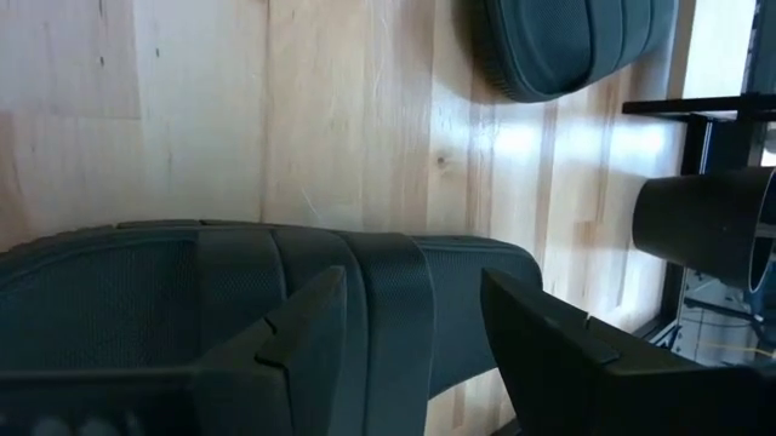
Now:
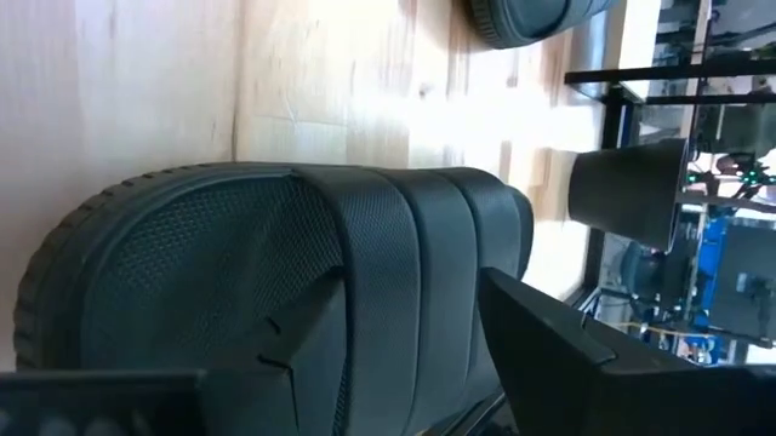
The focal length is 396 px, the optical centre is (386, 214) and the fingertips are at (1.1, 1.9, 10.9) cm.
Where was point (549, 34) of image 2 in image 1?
[580, 86]
